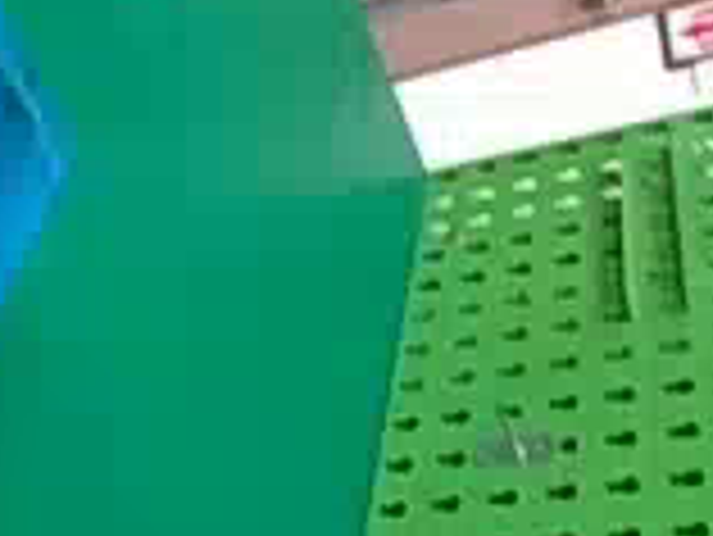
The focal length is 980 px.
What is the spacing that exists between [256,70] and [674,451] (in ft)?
1.500

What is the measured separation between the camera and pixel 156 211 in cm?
63.1

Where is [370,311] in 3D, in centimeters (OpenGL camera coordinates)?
(1.3, -4.3, -94.7)

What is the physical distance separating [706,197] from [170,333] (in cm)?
62.4

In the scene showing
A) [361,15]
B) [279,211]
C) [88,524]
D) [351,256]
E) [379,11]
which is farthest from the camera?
[379,11]

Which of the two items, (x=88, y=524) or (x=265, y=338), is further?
(x=265, y=338)

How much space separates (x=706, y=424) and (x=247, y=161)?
0.423 metres

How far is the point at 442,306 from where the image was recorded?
102.9 cm

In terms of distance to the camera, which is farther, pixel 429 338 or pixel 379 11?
pixel 379 11

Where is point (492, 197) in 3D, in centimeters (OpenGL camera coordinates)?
(15.7, 7.9, -115.1)

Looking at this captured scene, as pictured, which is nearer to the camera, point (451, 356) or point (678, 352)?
point (678, 352)

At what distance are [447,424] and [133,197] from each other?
1.336ft

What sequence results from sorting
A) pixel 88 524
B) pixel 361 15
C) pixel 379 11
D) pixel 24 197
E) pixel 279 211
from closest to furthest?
pixel 24 197 < pixel 88 524 < pixel 279 211 < pixel 361 15 < pixel 379 11

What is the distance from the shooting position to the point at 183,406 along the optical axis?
2.006ft

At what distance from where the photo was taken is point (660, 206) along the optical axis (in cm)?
102.1

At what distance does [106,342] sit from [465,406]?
43.9 centimetres

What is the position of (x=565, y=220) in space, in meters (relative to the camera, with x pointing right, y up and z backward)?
(0.223, 0.049, -1.065)

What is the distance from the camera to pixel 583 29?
1.649 m

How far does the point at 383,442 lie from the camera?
908 millimetres

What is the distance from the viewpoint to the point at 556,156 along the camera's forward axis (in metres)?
1.163

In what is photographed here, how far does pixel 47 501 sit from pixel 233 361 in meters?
0.220

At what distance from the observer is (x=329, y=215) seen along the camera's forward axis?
35.31 inches

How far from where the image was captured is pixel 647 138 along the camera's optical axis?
3.689 feet
